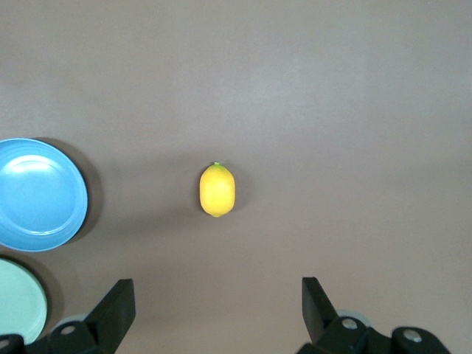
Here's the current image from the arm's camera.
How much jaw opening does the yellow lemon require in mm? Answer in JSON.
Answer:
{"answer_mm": 57}
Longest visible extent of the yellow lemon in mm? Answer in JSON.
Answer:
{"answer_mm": 92}
